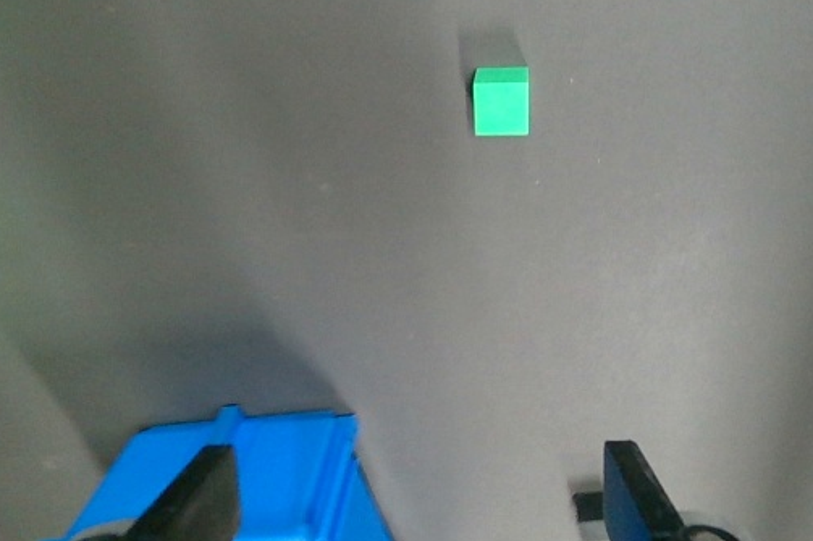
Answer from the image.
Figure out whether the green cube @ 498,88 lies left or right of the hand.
right
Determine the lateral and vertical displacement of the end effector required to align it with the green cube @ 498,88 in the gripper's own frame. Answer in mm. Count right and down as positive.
33, -142
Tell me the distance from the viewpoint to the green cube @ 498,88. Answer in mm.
396
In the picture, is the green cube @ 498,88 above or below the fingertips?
above
